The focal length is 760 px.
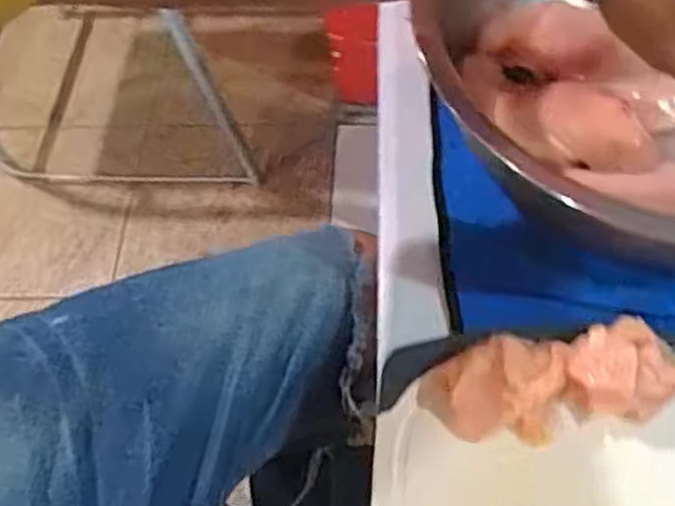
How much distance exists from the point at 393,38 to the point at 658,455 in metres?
0.401

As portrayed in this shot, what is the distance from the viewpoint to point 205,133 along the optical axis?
4.013ft

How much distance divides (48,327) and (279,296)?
0.143 m

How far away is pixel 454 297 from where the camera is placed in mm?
516

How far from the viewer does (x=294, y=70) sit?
127.5cm

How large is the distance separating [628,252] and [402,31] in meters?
0.284

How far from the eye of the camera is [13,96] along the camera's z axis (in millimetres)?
1338

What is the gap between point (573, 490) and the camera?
1.444 ft

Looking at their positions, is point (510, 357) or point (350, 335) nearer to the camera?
point (510, 357)

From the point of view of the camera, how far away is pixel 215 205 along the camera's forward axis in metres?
1.178

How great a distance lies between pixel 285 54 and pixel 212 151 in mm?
216

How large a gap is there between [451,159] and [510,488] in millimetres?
212

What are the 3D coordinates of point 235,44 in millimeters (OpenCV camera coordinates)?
(-169, -358, 1318)

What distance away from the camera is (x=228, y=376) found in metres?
0.514

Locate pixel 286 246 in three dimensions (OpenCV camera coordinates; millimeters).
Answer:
(-35, -6, 581)

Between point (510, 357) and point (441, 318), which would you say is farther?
point (441, 318)

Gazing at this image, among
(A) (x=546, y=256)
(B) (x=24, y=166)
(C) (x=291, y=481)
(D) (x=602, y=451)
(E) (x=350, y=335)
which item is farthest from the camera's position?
(B) (x=24, y=166)

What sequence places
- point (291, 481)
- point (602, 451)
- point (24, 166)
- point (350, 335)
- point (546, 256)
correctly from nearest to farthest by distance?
point (602, 451) < point (546, 256) < point (350, 335) < point (291, 481) < point (24, 166)

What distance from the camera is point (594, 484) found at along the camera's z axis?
17.28 inches

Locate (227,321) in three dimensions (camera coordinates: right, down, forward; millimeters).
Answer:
(-70, 44, 525)

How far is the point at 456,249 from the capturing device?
521 millimetres

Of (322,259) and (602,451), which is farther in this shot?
(322,259)

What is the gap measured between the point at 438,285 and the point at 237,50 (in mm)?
908
